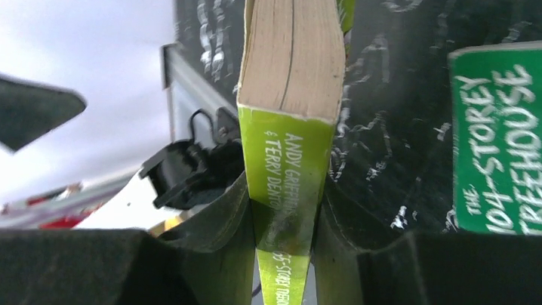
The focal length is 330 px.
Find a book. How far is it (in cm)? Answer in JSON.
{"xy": [299, 4], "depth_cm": 8.4}
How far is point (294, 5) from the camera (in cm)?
8.4
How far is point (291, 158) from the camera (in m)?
0.087
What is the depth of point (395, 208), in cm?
31.5
